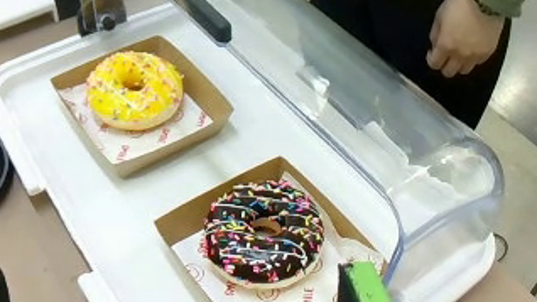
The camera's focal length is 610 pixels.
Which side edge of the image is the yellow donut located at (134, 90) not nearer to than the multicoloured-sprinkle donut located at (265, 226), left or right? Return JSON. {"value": "right"}
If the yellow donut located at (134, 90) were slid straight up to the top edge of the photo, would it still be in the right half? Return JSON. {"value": "no"}
